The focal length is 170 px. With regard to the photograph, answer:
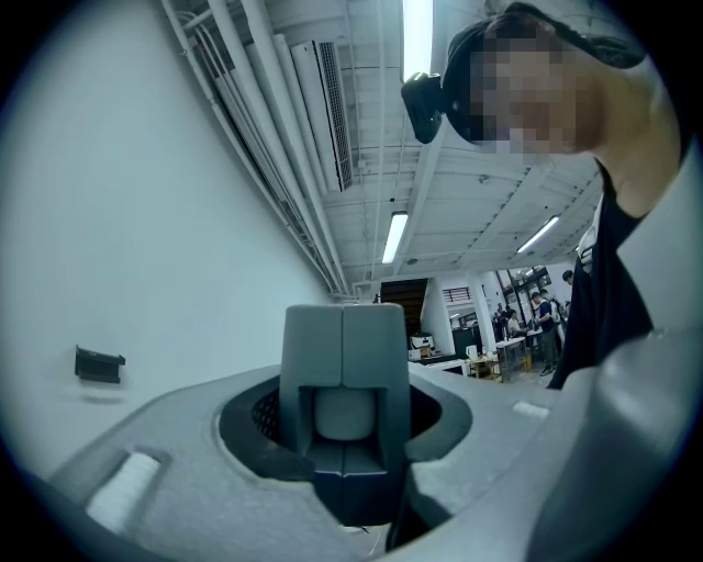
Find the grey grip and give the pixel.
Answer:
(343, 368)

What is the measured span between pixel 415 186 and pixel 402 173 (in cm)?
21.1

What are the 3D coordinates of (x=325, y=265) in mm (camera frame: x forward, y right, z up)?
(2964, -382, 249)

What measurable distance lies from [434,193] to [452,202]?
1.232 feet

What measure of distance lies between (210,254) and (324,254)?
5.549 ft

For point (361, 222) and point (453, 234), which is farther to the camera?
point (453, 234)

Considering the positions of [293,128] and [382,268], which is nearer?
[293,128]

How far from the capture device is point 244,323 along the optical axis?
109.3 cm

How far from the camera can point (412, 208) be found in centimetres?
195.2

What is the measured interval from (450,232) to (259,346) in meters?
3.297

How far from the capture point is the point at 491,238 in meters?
2.494

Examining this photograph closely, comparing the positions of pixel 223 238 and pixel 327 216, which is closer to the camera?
pixel 223 238

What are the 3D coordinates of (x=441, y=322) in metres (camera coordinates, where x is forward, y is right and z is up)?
(3.569, 2.234, -1.032)

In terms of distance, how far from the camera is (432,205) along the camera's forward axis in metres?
2.106

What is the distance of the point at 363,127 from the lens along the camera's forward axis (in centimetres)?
118.5

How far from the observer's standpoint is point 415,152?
1.389 m

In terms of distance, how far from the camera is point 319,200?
1.567 metres

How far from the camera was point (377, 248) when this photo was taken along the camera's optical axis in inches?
120.61
